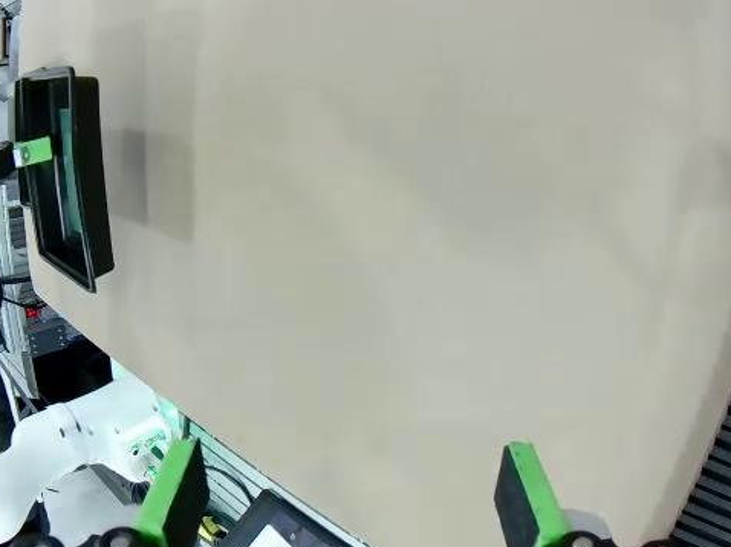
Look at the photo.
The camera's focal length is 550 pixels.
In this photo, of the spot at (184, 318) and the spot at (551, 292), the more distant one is the spot at (184, 318).
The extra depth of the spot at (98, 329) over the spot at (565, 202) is 39.5 centimetres.
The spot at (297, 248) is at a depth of 37.0 centimetres.
